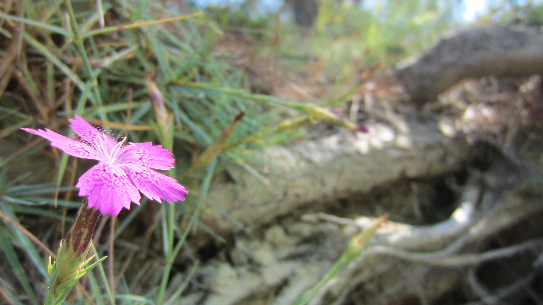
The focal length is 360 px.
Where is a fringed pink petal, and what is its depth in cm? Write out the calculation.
Position in the image: (66, 144)
Edge pixels: (21, 128), (99, 158)
Span in the image = sqrt((99 - 21)^2 + (158 - 128)^2) = 84 px
Actual span ≈ 1.3 cm
Depth = focal length * actual span / span in the image = 360 * 1.3 / 84 = 5.6 cm
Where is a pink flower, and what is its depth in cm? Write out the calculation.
Position in the image: (117, 168)
Edge pixels: (21, 128), (184, 198)
Span in the image = sqrt((184 - 21)^2 + (198 - 128)^2) = 177 px
Actual span ≈ 2.8 cm
Depth = focal length * actual span / span in the image = 360 * 2.8 / 177 = 5.7 cm
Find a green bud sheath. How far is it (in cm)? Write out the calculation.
Position in the image: (75, 247)
Edge pixels: (56, 296), (87, 198)
Span in the image = sqrt((87 - 56)^2 + (296 - 198)^2) = 103 px
Actual span ≈ 1.6 cm
Depth = focal length * actual span / span in the image = 360 * 1.6 / 103 = 5.6 cm
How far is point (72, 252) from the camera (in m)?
0.06
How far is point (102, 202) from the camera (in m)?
0.05
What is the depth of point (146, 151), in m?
0.07
